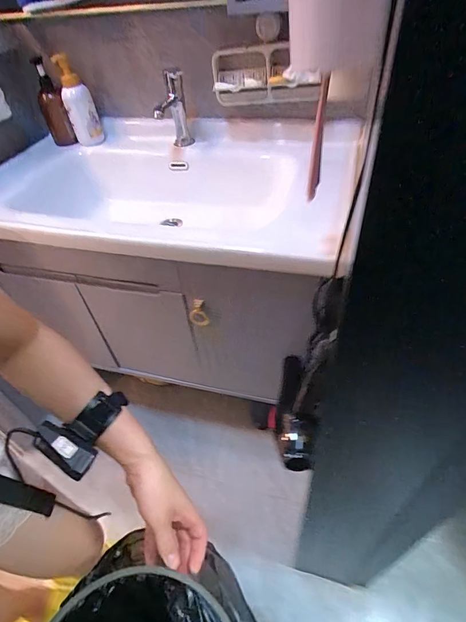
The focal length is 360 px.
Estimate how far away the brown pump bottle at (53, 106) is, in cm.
100.1
